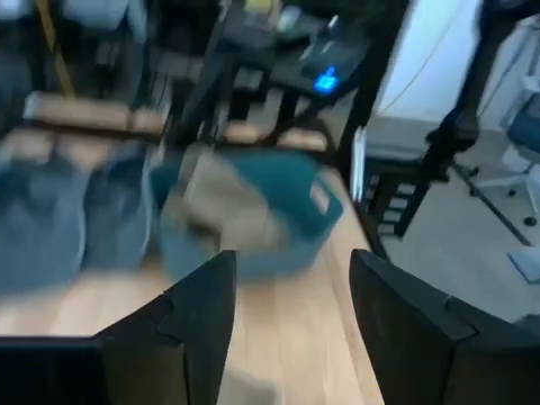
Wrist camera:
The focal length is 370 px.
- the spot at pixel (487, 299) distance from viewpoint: 1903 millimetres
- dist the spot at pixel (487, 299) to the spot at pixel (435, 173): 1352 millimetres
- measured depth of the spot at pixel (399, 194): 933 millimetres
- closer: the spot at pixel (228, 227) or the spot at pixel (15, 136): the spot at pixel (228, 227)
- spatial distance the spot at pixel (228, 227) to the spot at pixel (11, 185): 381 millimetres
